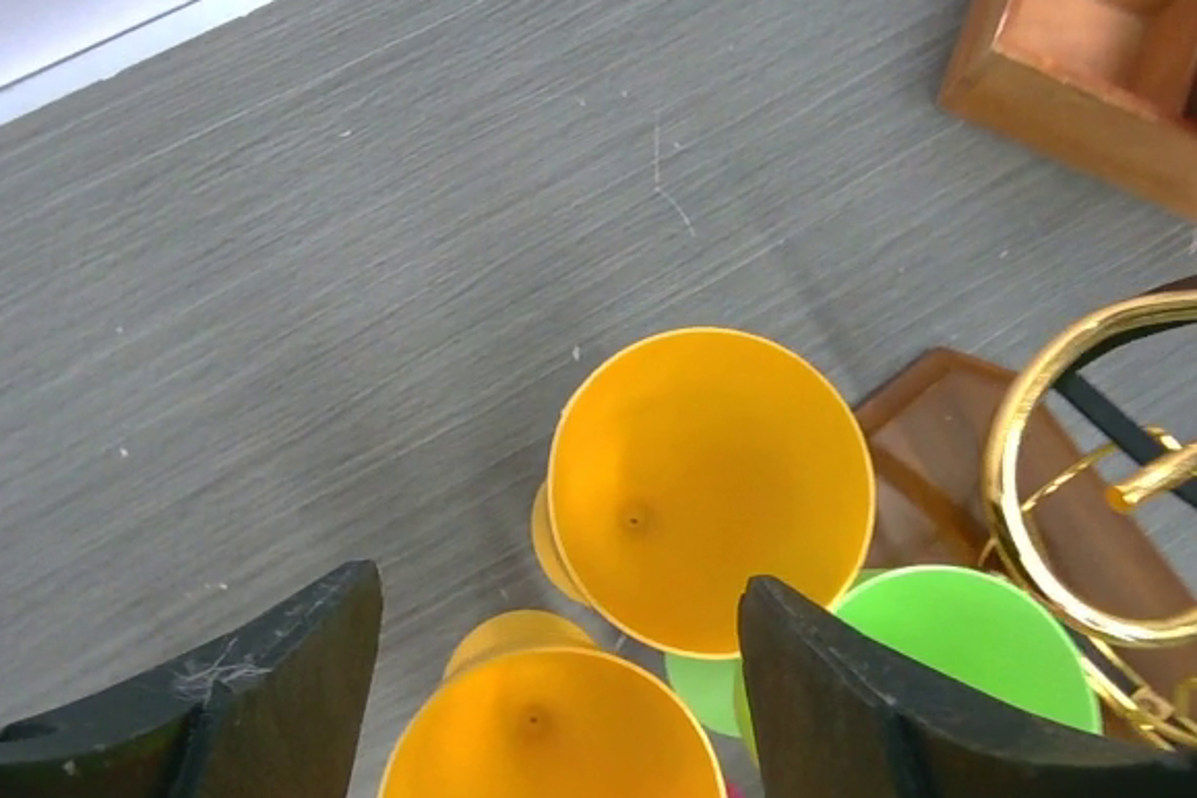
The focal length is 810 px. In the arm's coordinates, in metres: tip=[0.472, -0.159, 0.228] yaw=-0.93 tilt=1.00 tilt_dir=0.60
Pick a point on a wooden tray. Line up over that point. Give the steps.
Wooden tray: at (925, 422)
Going straight down, the gripper lands at: (528, 583)
Gap right in the image ≈ 0.178 m
Gap up in the image ≈ 0.073 m
Image right, in the arm's axes = (cos(yaw), sin(yaw)) = (cos(-0.93), sin(-0.93)) = (0.598, -0.802)
Image up, in the arm's axes = (-sin(yaw), cos(yaw)) = (0.802, 0.598)
Move = gap right · image right + gap up · image up = 0.178 · (0.598, -0.802) + 0.073 · (0.802, 0.598) = (0.165, -0.099) m
Goal = tip + move = (0.472, -0.159) + (0.165, -0.099) = (0.637, -0.258) m
Length of the move = √(0.165² + (-0.099)²) = 0.192 m
Lined up before moving (within 0.02 m)? 0.192 ≥ 0.02, so no
